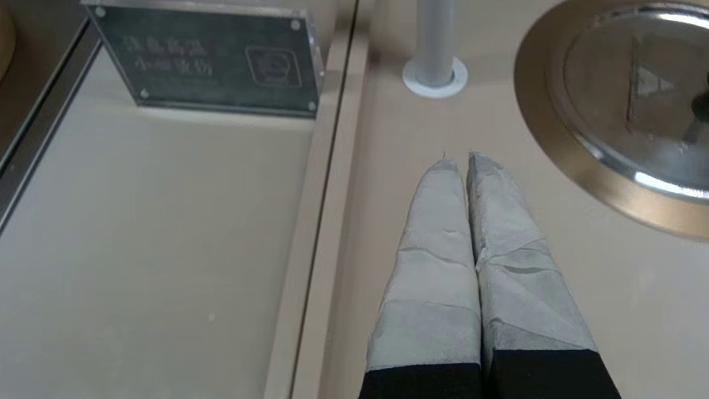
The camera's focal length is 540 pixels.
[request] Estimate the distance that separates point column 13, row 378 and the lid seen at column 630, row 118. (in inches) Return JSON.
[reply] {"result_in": 18.9}
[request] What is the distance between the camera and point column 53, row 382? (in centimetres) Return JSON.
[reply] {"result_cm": 34.2}
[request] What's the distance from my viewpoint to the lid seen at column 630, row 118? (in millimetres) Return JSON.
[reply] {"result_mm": 432}
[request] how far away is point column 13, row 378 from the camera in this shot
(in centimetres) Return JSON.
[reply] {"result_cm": 34.6}
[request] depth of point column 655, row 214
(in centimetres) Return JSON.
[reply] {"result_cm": 37.9}
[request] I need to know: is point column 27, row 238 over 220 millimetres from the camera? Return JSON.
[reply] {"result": true}
